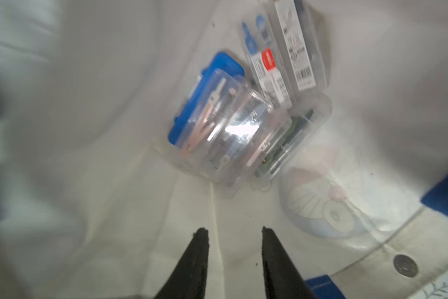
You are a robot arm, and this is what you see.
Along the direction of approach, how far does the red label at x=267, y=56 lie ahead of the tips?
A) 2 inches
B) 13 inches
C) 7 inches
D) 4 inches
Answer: C
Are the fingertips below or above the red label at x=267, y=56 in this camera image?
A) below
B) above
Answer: A
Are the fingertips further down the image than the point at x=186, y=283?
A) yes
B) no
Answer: B
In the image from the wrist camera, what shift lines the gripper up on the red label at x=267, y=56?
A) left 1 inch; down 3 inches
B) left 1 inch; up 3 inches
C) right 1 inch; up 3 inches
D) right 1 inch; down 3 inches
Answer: C
